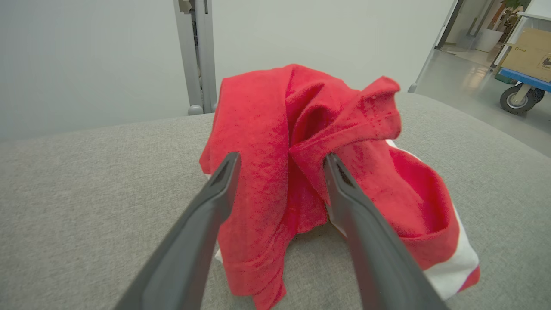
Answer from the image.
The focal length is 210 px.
> Compute the depth of pixel 360,212 in camera coordinates. Measure in millimeters. Just the number.
71
> Compute the depth of pixel 409,102 in camera coordinates. Measure in millimeters. Just the number.
448
> Compute the depth of pixel 44,192 in camera coordinates. Measure in millimeters. Just the number.
172
> Compute the depth of pixel 451,125 in camera coordinates. Measure in millimeters. Just the number.
377
> Compute the depth of pixel 369,41 in camera coordinates. Measure in millimeters. Just the number.
723
> Compute the depth of pixel 116,222 in camera coordinates. Measure in millimeters. Just the number.
159
> how about pixel 142,50, is it farther than 770mm from the camera
(yes/no)
no
